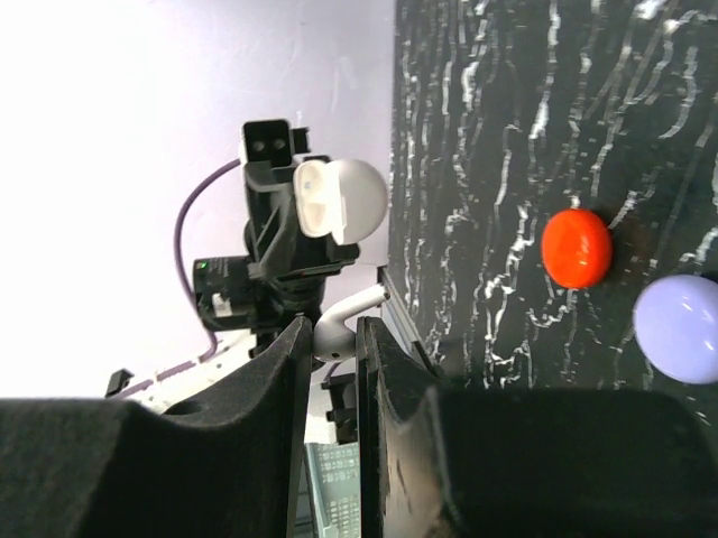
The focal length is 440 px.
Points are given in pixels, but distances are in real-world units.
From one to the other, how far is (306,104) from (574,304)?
1.674 feet

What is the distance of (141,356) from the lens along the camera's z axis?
83.1 centimetres

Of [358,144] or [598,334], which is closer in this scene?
[598,334]

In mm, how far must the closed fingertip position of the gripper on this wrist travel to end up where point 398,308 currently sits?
619

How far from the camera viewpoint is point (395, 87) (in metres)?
0.636

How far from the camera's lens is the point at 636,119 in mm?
229

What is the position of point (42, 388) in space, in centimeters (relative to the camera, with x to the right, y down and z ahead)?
(-59.6, 21.6, 81.8)

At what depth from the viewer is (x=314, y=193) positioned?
0.254 meters

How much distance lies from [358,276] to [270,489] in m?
0.786

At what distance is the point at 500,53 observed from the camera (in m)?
0.351

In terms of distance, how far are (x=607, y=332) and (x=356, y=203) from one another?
17.2 centimetres

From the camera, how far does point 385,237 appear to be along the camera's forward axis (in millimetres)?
811

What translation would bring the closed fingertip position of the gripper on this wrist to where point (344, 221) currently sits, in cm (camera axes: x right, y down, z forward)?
(0.0, -4.5, 9.3)

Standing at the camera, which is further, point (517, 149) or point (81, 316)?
point (81, 316)

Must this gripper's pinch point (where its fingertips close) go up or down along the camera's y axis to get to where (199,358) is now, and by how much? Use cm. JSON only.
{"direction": "down", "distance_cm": 7.3}

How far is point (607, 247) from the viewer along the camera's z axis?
0.249 metres

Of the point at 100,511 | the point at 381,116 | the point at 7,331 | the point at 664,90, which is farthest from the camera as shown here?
the point at 7,331

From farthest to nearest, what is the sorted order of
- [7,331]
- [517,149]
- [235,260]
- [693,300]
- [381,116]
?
[7,331], [381,116], [235,260], [517,149], [693,300]

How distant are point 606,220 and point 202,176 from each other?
59.1 cm

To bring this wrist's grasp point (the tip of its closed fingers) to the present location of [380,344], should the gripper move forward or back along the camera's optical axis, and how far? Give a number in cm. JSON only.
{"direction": "back", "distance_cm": 3.9}

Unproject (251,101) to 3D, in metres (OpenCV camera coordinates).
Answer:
(-0.159, -0.253, 0.647)

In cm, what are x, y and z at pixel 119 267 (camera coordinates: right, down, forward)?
(-39.9, -1.0, 72.8)

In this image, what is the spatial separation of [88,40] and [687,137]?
67.3cm

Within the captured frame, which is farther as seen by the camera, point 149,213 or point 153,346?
point 153,346

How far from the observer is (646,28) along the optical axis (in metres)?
0.218

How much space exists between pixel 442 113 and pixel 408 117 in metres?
0.122

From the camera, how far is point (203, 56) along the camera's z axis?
60.7 cm
